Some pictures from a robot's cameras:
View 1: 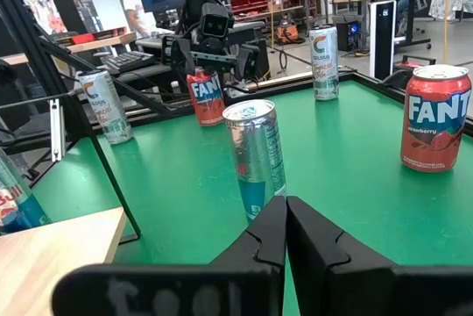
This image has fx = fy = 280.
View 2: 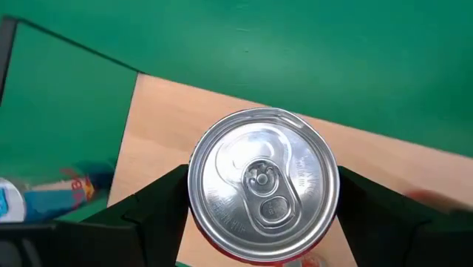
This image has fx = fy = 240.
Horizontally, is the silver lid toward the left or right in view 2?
Left.
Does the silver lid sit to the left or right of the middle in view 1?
Right.
